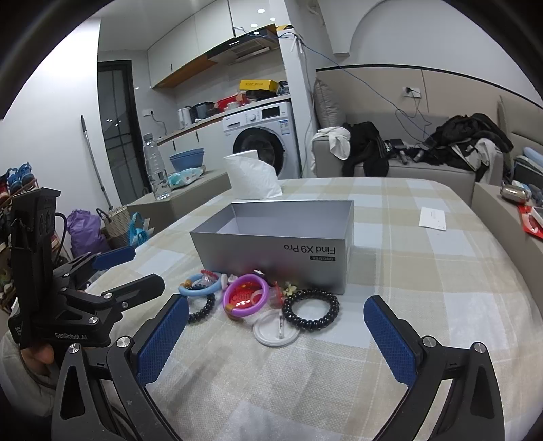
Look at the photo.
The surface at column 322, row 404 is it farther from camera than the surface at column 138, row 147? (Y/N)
N.
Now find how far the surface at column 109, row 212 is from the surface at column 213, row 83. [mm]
1872 mm.
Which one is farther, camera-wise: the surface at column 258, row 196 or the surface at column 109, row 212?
The surface at column 109, row 212.
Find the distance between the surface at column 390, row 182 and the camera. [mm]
490 mm.
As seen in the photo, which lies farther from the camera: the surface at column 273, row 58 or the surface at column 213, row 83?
The surface at column 213, row 83.
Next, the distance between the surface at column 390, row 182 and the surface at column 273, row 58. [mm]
2002 mm.
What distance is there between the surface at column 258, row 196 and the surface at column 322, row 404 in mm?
473 mm.
